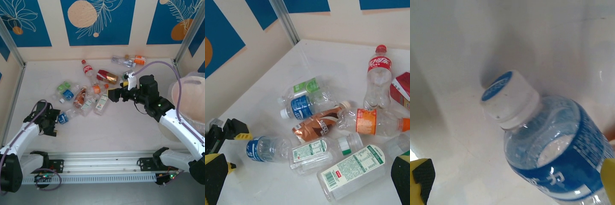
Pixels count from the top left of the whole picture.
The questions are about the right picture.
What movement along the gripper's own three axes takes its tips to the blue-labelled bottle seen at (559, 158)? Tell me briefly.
0.024 metres to the right, 0.006 metres up and 0.001 metres back.

